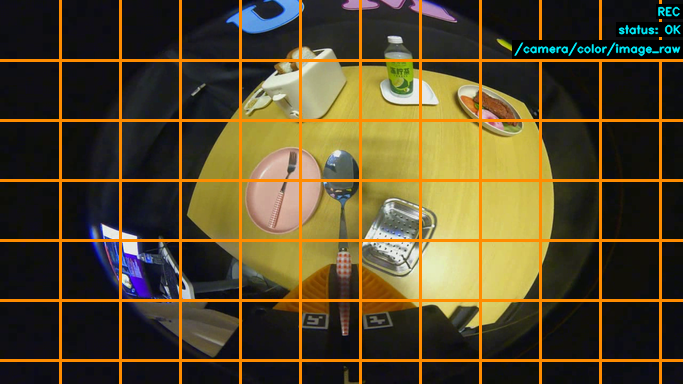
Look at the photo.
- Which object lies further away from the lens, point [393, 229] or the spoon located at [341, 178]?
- Point [393, 229]
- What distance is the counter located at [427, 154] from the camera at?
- 11.9in
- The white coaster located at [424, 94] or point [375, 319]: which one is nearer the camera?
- Point [375, 319]
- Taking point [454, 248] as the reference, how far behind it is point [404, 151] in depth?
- 2.8in
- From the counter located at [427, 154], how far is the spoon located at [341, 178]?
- 8.4in
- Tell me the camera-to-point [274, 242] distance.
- 13.8in
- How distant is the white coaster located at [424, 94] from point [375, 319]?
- 19.0in
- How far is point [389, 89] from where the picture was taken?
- 14.1in
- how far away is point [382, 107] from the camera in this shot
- 14.2in
